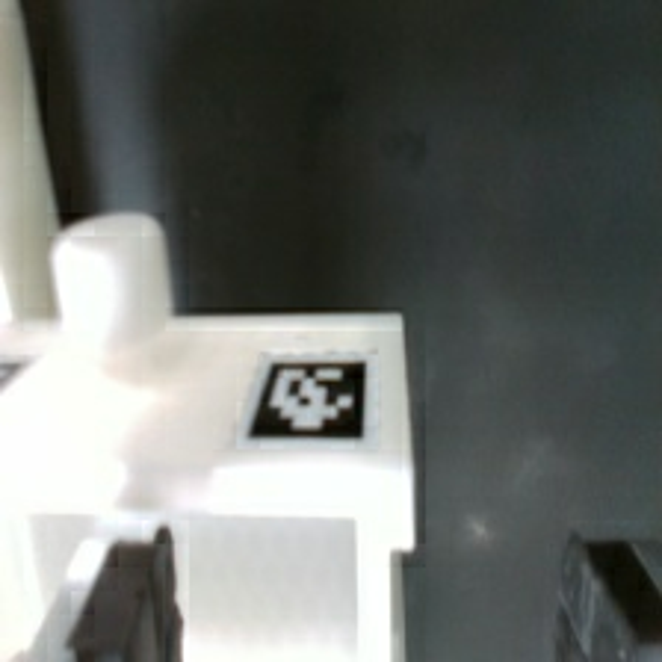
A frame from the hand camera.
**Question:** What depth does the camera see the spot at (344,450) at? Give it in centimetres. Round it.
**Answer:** 8 cm

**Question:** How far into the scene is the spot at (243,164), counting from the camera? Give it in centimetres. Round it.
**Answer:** 15 cm

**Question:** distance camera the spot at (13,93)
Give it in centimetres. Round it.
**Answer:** 15 cm

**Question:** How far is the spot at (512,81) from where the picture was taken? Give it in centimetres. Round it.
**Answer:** 14 cm

